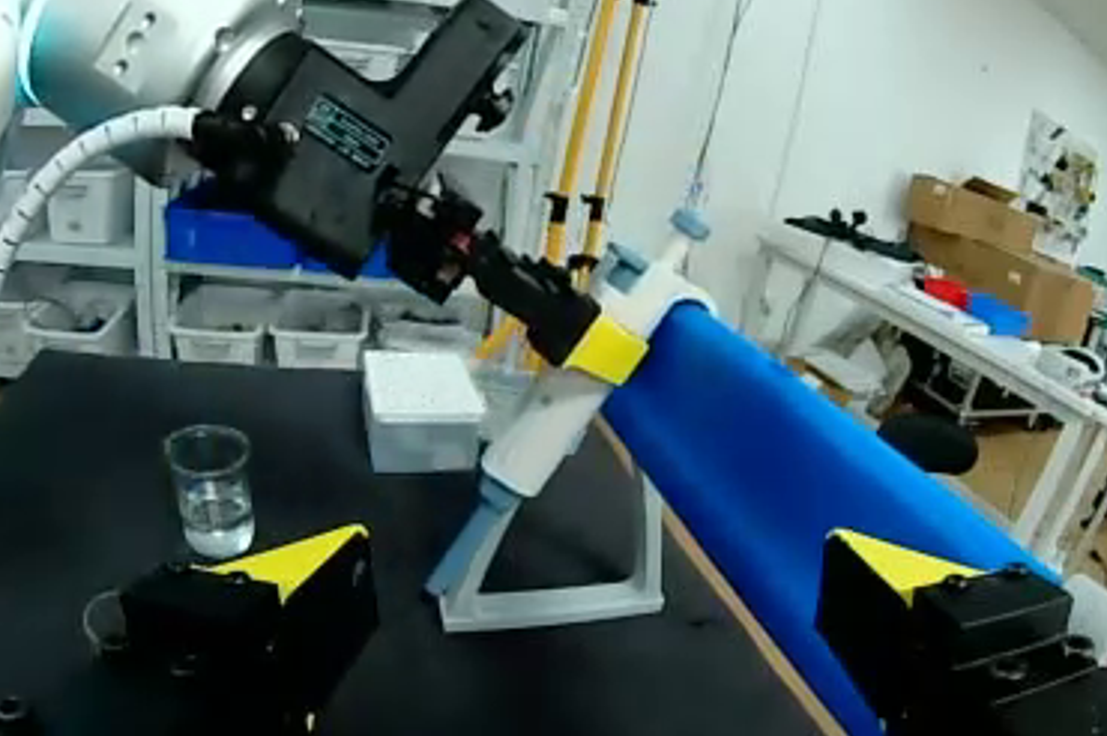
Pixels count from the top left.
Q: Before I do anything, I need to know how wide the white box at column 420, row 396 is. Tell me briefly.
A: Something like 10.9 cm.
Q: Which has the larger depth value, the white box at column 420, row 396 or the grey stand at column 474, row 611? Tell me briefly.
A: That's the white box.
